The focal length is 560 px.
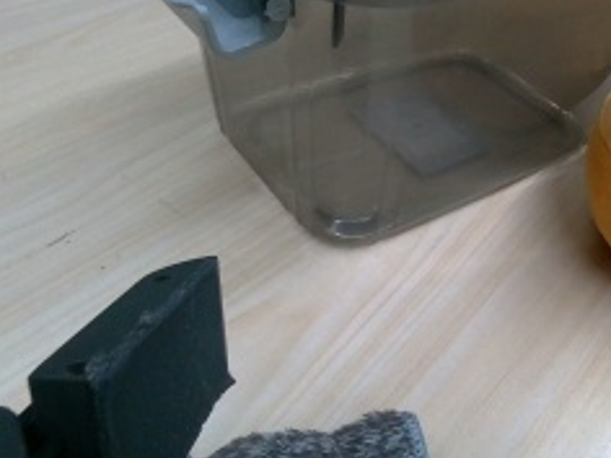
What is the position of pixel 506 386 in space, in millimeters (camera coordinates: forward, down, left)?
(205, 61, -77)

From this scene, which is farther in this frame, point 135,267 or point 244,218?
point 244,218

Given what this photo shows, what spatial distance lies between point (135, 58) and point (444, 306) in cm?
25.3

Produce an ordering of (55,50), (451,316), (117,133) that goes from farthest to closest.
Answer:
(55,50)
(117,133)
(451,316)

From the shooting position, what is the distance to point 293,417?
198mm

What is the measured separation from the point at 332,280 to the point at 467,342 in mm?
63

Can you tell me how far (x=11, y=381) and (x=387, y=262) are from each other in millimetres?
147

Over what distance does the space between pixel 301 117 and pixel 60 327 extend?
120 millimetres

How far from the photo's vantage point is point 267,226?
26.7 centimetres

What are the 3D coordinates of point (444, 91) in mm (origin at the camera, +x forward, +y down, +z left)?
(209, -52, -52)

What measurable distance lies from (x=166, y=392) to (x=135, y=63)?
1.056ft

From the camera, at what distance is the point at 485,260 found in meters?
0.252

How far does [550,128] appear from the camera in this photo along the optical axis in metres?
0.269

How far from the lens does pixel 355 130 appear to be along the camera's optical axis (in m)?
0.208

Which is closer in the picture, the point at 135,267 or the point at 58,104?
the point at 135,267

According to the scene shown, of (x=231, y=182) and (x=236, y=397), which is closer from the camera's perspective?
(x=236, y=397)

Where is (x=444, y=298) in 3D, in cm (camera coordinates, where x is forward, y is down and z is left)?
(23.5, 3.0, -6.0)

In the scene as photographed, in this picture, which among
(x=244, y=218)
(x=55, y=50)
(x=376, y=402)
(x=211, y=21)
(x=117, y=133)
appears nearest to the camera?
(x=211, y=21)

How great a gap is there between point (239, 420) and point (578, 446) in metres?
0.121

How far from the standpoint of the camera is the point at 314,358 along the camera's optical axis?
0.708ft

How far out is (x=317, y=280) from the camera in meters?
0.243

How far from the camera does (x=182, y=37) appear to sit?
1.282 ft

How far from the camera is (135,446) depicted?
7.2cm
